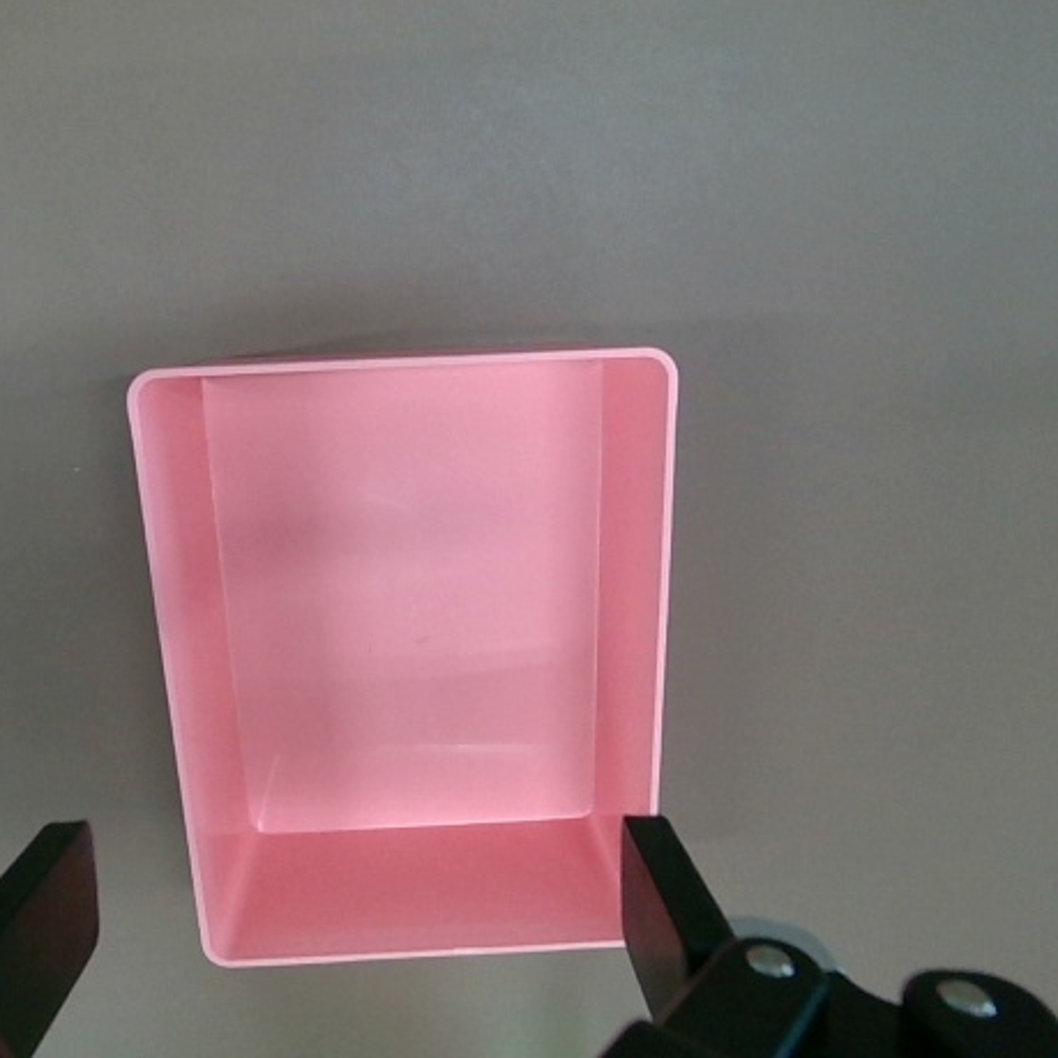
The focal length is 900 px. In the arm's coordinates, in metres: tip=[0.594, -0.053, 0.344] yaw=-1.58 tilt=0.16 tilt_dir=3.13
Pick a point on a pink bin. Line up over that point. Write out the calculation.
Pink bin: pixel (409, 552)
Where the gripper would land: (392, 445)
Gap right in the image: about 0.009 m
Gap up in the image: about -0.063 m
Image right, in the arm's axes = (cos(yaw), sin(yaw)) = (cos(-1.58), sin(-1.58)) = (-0.009, -1.000)
Image up, in the arm's axes = (-sin(yaw), cos(yaw)) = (1.000, -0.009)
Move = gap right * image right + gap up * image up = 0.009 * (-0.009, -1.000) + (-0.063) * (1.000, -0.009) = (-0.063, -0.008) m
Target = tip + move = (0.594, -0.053) + (-0.063, -0.008) = (0.531, -0.061) m
Distance to move = sqrt((-0.063)^2 + (-0.008)^2) = 0.064 m
Lined up before moving (within 0.02 m)? 0.064 >= 0.02, so no
